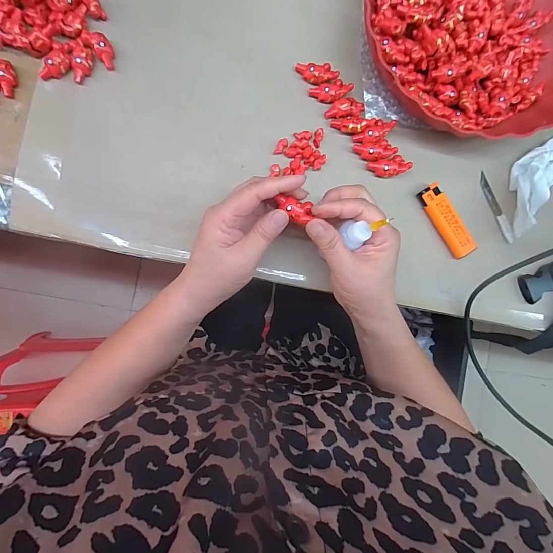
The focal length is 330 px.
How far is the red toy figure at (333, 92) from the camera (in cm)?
33.0
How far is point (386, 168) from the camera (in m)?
0.328
